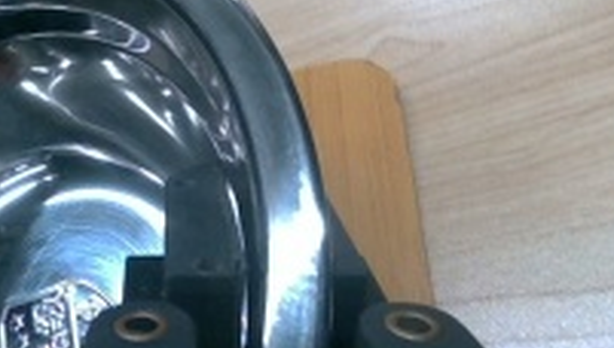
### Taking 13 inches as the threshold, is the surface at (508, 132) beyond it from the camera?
nope

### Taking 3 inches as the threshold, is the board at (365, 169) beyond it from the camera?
yep

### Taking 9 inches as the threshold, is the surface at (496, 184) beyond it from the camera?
nope

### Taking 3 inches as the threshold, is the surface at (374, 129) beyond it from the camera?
yep

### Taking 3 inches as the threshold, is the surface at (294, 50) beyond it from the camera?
yep

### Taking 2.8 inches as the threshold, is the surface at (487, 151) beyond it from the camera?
yep

